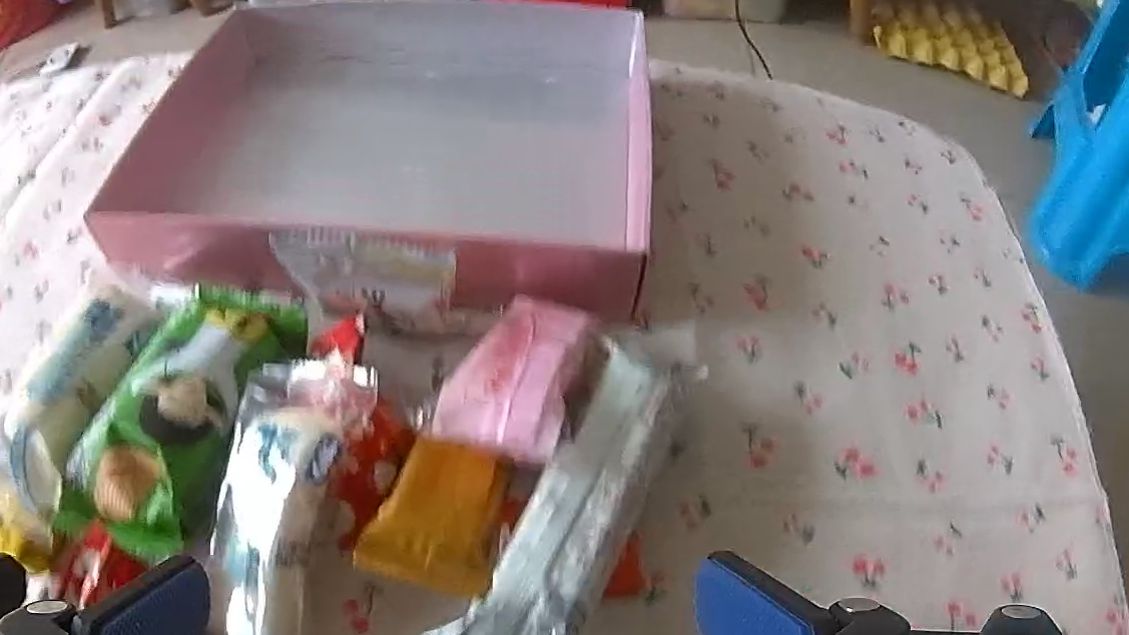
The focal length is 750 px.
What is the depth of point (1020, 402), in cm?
26.6
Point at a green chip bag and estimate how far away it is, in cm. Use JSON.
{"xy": [143, 474], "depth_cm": 24.5}
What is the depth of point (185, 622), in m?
0.113
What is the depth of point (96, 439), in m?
0.245
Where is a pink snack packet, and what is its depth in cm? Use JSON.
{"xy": [500, 401], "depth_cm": 23.3}
